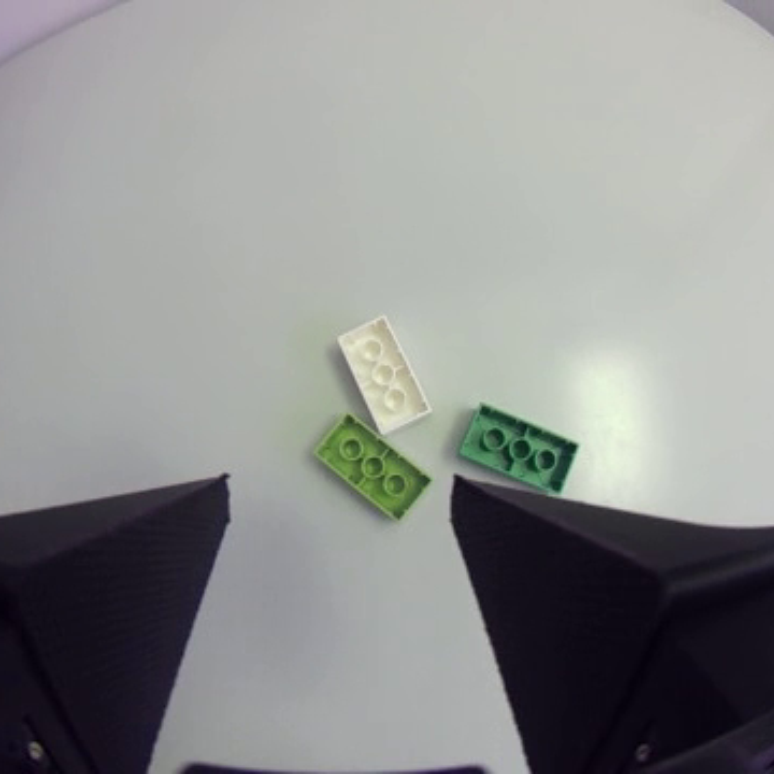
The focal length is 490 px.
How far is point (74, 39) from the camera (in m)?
0.481
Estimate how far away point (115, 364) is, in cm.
33.8
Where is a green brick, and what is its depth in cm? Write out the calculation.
Pixel: (377, 471)
Endpoints: (330, 433), (414, 500)
Span in pixels = sqrt((414 - 330)^2 + (500 - 433)^2) = 107 px
Physical span ≈ 6.2 cm
Depth = focal length * physical span / span in pixels = 490 * 6.2 / 107 = 28.4 cm
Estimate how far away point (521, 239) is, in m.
0.305
